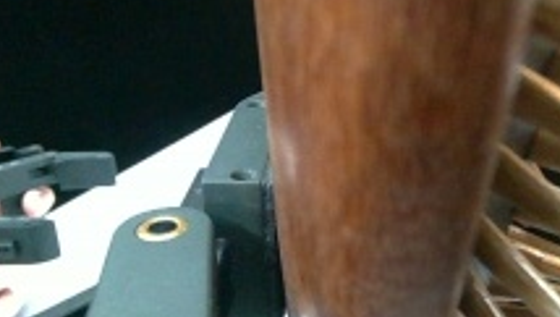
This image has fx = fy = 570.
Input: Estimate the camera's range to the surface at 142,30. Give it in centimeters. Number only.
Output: 125.1
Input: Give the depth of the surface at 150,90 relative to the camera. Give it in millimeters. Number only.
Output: 1311
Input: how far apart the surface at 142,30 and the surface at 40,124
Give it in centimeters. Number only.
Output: 28.4
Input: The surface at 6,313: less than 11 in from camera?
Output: No.
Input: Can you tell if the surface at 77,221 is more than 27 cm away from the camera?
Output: Yes.
